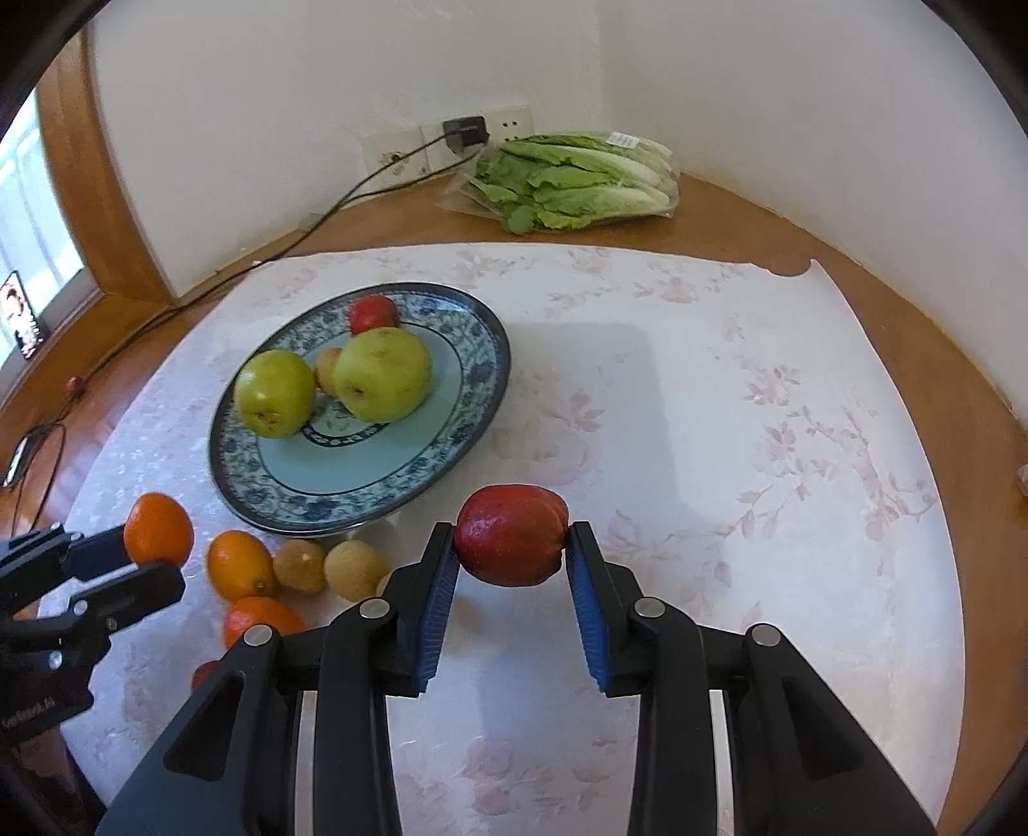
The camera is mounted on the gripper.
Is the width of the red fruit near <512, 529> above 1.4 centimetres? Yes.
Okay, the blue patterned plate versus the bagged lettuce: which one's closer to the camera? blue patterned plate
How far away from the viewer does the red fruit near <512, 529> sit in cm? 10.5
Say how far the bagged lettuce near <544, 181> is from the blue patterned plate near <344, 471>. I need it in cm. 29.7
